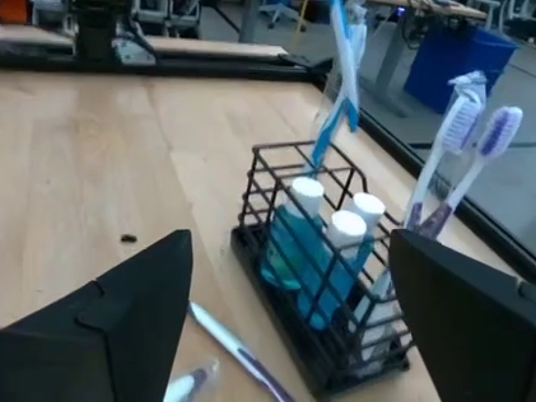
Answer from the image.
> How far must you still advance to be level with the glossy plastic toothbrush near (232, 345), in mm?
Approximately 120 millimeters
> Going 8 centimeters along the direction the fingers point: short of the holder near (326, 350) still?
Yes
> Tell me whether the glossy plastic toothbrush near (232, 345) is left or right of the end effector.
Left
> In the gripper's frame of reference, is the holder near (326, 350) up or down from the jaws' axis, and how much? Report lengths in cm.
14.6 centimeters down
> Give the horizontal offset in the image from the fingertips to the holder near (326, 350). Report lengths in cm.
3.9 centimeters to the right
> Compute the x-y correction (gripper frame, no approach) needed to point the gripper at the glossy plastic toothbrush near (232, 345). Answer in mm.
23 millimeters to the left, 147 millimeters down
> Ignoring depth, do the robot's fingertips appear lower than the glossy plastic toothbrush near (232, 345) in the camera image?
No
